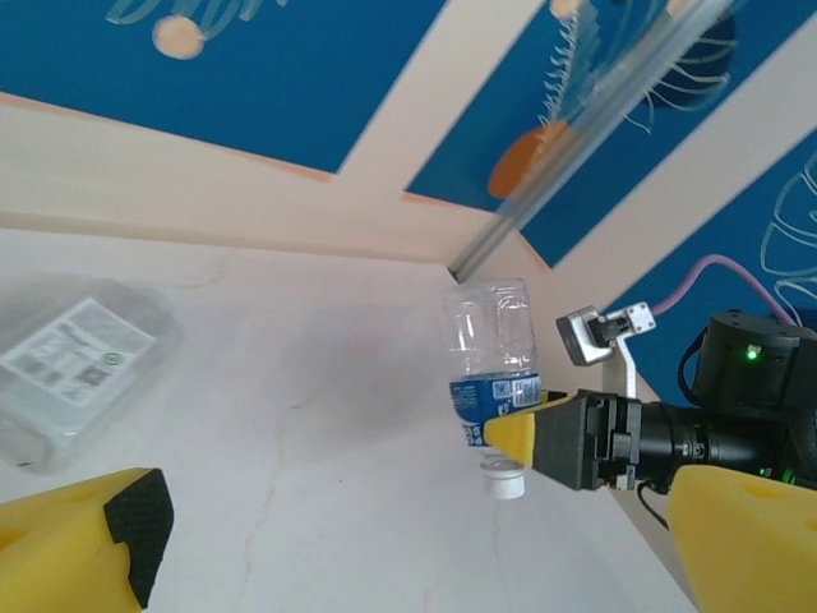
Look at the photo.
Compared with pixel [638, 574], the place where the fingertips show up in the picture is higher.
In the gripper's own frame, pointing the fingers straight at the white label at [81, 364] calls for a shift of 0.23 meters to the left and 0.11 meters down.
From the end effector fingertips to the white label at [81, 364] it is 0.34 meters.
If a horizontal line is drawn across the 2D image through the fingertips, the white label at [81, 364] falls above it.
